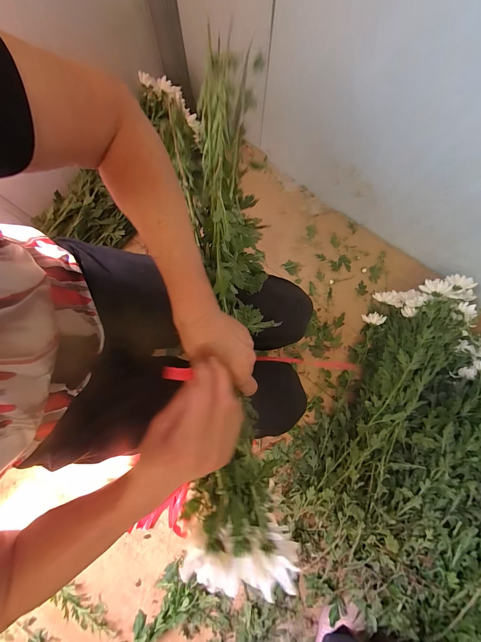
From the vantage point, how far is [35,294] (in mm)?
270

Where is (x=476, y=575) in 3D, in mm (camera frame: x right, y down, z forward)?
(503, 541, 577)

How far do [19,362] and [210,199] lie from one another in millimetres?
287

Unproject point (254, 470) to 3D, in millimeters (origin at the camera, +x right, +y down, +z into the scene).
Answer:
(16, 175, 316)

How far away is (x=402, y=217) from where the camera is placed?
70.9cm

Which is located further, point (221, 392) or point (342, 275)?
point (342, 275)

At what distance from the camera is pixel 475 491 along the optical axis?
0.59 meters

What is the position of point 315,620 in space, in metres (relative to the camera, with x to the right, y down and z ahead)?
(0.190, 0.757, 0.686)

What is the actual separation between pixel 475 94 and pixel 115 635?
1.35 m

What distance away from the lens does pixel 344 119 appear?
2.011 feet

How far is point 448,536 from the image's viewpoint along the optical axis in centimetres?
60.4

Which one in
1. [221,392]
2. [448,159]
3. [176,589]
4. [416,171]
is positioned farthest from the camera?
[176,589]

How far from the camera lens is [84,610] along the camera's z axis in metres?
0.67

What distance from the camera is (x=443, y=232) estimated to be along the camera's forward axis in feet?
2.18

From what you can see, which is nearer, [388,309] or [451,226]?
[451,226]

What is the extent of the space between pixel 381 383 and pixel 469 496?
11.54 inches

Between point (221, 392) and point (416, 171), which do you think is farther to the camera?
point (416, 171)

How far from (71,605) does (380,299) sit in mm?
1139

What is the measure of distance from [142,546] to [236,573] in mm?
601

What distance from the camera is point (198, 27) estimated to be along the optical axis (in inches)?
25.59

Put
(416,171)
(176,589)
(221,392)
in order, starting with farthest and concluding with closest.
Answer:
(176,589) → (416,171) → (221,392)

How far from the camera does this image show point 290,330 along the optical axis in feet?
1.36

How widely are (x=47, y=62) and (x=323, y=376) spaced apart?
0.77m
